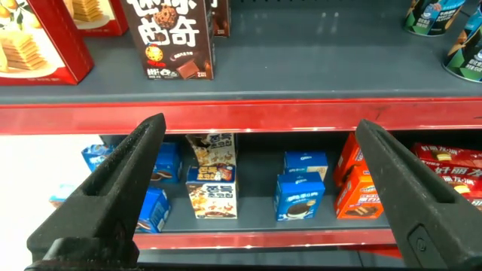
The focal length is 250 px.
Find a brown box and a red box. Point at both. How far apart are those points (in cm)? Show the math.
Brown box: pixel (169, 22), depth ≈ 27.0 cm
Red box: pixel (450, 161), depth ≈ 49.9 cm
Gap across the image ≈ 54.2 cm
Depth gap = 49.9 − 27.0 = 22.9 cm
Straight-line distance = √(gap across the image² + depth gap²) = √(54.2² + 22.9²) = 58.8 cm
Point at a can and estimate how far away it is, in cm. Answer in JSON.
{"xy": [432, 13], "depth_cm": 38.7}
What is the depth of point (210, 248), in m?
0.615
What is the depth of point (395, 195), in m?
0.090
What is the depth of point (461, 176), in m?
0.498
